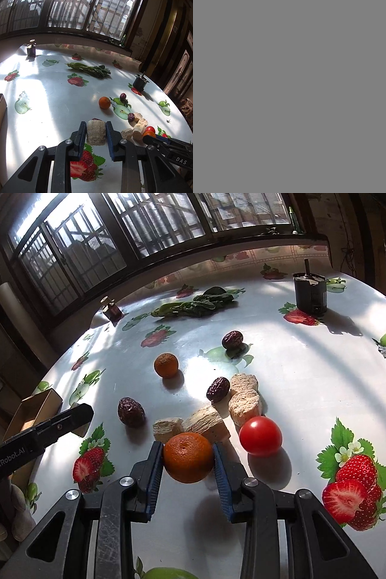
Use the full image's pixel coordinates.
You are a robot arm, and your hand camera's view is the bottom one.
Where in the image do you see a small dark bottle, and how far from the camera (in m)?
[112,309], 0.588 m

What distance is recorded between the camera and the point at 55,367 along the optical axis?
1.562 ft

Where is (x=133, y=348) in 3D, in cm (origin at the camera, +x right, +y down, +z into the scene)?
(-11.7, -7.5, 34.6)

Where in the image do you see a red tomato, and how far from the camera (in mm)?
(260,436), 117 mm

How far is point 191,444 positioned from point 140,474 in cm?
3.5

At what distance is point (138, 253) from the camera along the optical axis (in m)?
1.107

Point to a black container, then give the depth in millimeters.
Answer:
(310, 294), 218 millimeters

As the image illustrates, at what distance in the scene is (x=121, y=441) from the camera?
188 millimetres

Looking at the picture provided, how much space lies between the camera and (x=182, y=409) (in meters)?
0.191

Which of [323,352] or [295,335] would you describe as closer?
[323,352]

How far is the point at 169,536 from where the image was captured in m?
0.104

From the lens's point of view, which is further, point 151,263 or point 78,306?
point 78,306

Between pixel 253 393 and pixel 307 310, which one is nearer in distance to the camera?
pixel 253 393

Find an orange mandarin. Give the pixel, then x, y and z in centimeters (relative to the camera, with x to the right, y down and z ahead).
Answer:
(188, 458), at (-0.2, 4.0, 9.7)

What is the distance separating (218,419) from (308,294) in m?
0.251

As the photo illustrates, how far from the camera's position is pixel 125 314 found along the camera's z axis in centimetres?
61.0

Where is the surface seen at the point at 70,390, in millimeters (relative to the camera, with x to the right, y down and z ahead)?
(-274, 5, 345)

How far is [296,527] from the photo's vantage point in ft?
0.157

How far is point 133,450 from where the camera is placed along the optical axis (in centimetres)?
17.3

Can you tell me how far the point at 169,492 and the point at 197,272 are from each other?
58.1 cm

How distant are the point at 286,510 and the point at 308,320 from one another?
267mm
